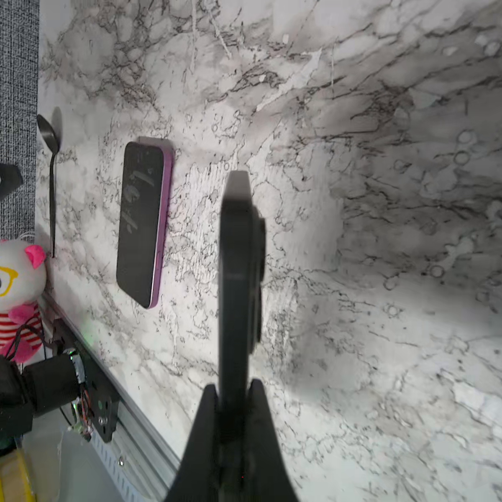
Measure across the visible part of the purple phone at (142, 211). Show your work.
True size: about 14.6 cm
Edge pixels: (134, 299), (150, 142)
Size in the image = sqrt((150 - 134)^2 + (299 - 142)^2) = 158 px
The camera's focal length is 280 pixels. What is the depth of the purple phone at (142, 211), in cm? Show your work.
Distance from the camera = focal length * true size / size in the image = 280 * 14.6 / 158 = 25.9 cm
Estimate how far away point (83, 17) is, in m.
0.354
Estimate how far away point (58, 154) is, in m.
0.431
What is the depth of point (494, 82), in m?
0.113
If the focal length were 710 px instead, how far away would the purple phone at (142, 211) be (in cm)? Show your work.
Distance from the camera = focal length * true size / size in the image = 710 * 14.6 / 158 = 65.6 cm
